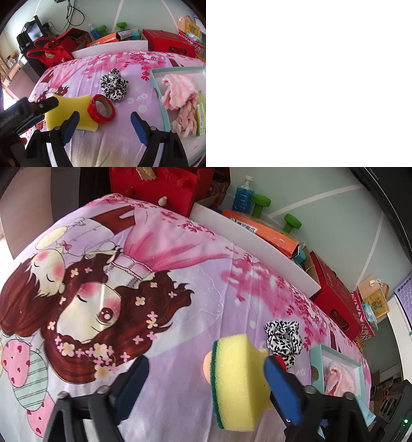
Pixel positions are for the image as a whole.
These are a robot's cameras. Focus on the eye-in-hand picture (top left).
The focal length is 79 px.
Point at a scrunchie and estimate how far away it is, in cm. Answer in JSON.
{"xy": [114, 86], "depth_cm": 15.4}
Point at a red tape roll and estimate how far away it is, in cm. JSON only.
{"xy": [101, 109], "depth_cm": 16.9}
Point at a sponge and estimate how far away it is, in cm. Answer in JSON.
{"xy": [69, 106], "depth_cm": 12.9}
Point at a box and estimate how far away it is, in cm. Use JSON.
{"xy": [154, 82], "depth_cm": 14.6}
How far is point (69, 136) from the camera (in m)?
0.07
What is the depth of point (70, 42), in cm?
37.5
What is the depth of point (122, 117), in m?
0.14
